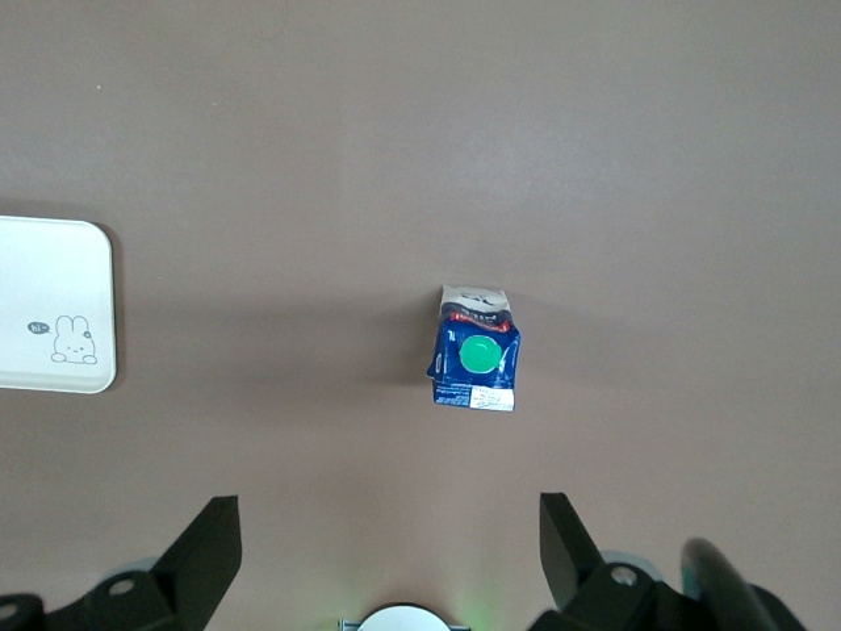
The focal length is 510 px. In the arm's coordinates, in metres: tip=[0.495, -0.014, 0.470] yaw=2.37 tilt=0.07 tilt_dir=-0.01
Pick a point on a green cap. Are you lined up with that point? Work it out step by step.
Green cap: pixel (480, 354)
Going straight down, the gripper lands at: (431, 302)
Error right in the image ≈ 0.048 m
Error up in the image ≈ -0.019 m
Image right, in the arm's axes = (cos(yaw), sin(yaw)) = (cos(2.37), sin(2.37)) = (-0.717, 0.697)
Image up, in the arm's axes = (-sin(yaw), cos(yaw)) = (-0.697, -0.717)
Move = error right × image right + error up × image up = 0.048 × (-0.717, 0.697) + (-0.019) × (-0.697, -0.717) = (-0.021, 0.047) m
New position = tip + move = (0.495, -0.014) + (-0.021, 0.047) = (0.474, 0.033) m
Distance to move = √((-0.021)² + 0.047²) = 0.051 m
Lined up (within 0.02 m)? 0.051 ≥ 0.02, so no
